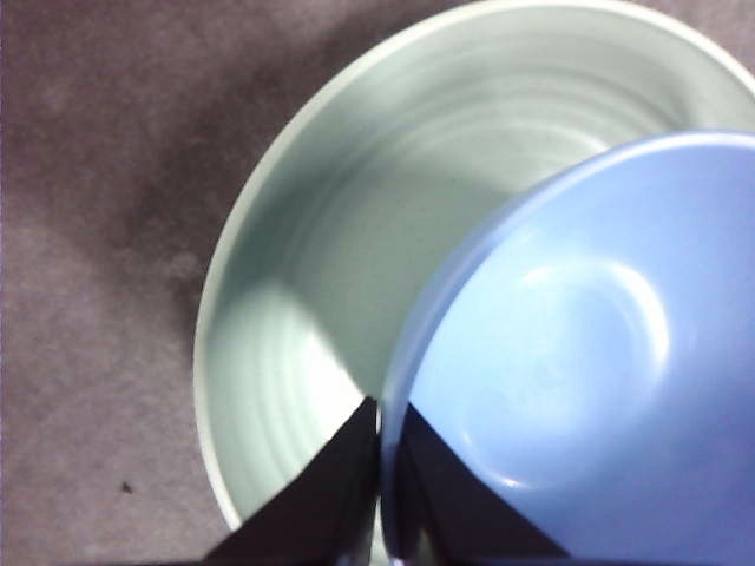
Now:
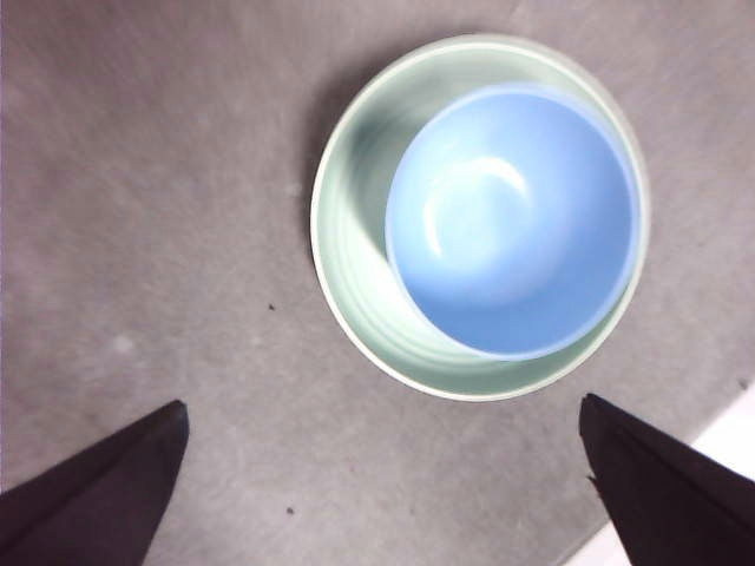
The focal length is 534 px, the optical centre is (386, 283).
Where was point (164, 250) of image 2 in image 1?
out of view
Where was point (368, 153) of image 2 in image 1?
[328, 207]
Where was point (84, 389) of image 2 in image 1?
out of view
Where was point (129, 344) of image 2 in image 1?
out of view
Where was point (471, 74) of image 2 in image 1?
[541, 61]
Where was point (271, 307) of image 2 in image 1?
[127, 488]
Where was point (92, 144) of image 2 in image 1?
out of view
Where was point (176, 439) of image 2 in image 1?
on the gripper
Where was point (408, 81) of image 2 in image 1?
[418, 68]
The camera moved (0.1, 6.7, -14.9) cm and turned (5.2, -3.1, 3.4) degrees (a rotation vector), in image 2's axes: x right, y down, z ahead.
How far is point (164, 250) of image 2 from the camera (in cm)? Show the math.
Match in image 1: out of view, so can't triangulate
Depth by eye ≈ 29.5 cm
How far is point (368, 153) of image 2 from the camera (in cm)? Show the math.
Match in image 1: (328, 207)
Lens distortion: small
With the camera's turn undone = (328, 207) rotated by (-5.2, 3.1, -3.4) degrees = (355, 259)
Disparity in y = 259 - 153 = 106 px
Pixels from centre = 259 - 283 = -24 px
Depth = (focal length * move down - pixels from centre * move ahead) / disparity = (534 * 6.7 - (-24) * (-14.9)) / 106 = (3577.8 - 357.6) / 106 = 3220.2 / 106 = 30.4 cm
